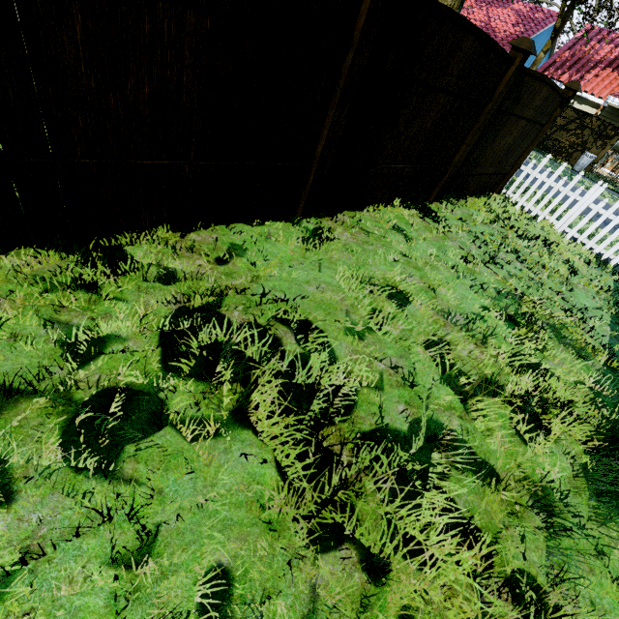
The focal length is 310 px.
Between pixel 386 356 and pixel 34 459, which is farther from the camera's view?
pixel 386 356

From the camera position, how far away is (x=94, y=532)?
1.24 m

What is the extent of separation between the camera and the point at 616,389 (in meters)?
3.17

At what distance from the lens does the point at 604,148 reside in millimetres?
16984

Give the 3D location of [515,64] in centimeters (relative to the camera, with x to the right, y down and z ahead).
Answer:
(272, -323, 407)

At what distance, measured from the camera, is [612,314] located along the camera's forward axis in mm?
4414

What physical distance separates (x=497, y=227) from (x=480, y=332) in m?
3.79

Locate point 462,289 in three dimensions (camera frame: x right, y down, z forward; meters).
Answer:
(1.78, -0.23, 3.59)

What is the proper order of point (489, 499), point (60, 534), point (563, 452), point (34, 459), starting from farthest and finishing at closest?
1. point (563, 452)
2. point (489, 499)
3. point (34, 459)
4. point (60, 534)

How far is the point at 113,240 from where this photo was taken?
2.30m

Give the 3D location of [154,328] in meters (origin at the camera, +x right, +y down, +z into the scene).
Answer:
(-0.98, 0.12, 1.96)

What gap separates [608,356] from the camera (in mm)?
3568

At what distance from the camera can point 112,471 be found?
1.38 m

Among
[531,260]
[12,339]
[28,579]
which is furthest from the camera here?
[531,260]

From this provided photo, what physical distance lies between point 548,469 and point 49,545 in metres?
2.76

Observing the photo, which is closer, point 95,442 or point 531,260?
point 95,442

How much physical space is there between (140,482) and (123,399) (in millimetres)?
430

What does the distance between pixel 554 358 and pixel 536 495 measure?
66.0 inches

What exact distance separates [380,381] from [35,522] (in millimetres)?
1920

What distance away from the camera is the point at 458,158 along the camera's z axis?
4.88 m

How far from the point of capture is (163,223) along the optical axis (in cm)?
257

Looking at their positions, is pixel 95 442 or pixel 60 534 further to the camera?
pixel 95 442

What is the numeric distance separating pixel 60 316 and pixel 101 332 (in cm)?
26
